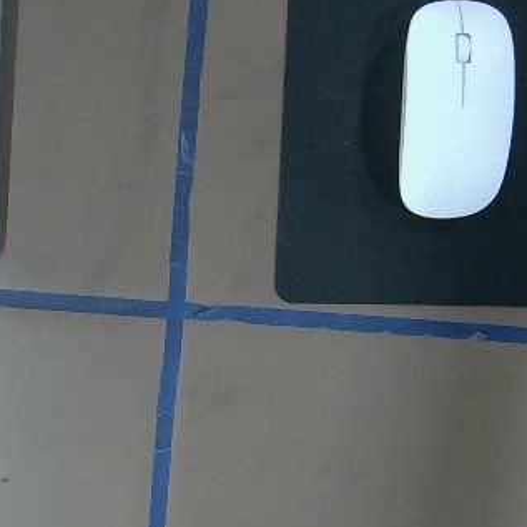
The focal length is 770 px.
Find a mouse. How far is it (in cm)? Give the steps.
Pixel: (456, 123)
Edges: (451, 218), (463, 0)
Span in the image = √((463 - 451)² + (218 - 0)²) = 218 px
Real span ≈ 11.3 cm
Depth = focal length × real span / span in the image = 770 × 11.3 / 218 = 39.9 cm
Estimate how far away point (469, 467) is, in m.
0.465
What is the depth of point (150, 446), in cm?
46.0
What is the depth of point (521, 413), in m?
0.459
